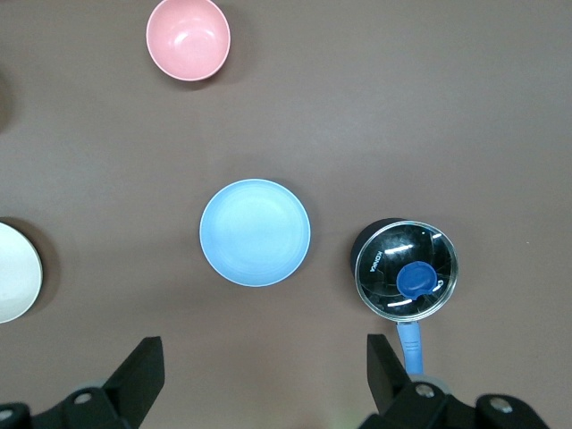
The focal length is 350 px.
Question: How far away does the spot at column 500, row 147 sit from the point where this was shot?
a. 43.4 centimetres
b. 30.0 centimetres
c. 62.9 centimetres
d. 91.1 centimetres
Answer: c

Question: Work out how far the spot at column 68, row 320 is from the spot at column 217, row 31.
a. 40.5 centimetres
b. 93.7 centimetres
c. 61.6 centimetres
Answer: c

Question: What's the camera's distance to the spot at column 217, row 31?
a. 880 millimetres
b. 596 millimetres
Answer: b

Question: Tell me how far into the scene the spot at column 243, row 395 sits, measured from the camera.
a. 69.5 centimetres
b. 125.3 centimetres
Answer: a

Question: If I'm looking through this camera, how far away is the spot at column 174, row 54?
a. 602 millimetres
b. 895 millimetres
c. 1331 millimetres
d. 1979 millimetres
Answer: a

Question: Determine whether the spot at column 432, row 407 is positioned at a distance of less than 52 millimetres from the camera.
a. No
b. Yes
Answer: a

